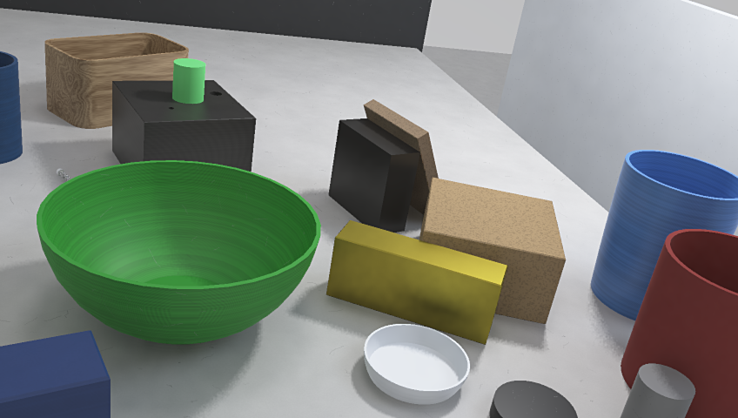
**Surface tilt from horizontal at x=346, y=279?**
about 90°

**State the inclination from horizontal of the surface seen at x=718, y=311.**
about 90°

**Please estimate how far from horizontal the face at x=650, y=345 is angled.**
about 89°

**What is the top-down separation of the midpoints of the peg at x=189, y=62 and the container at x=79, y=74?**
about 175 millimeters

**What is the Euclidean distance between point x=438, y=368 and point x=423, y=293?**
about 59 millimeters

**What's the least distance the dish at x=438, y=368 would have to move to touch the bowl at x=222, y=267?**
about 58 millimeters

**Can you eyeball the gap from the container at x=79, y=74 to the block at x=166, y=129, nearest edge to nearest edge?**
about 60 millimeters

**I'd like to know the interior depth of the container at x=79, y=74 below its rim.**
about 71 millimeters

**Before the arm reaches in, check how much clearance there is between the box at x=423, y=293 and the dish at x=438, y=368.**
about 22 millimeters

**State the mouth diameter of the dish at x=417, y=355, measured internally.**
about 67 millimeters

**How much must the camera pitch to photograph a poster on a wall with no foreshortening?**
about 25°

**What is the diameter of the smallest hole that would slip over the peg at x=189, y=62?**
about 28 millimeters

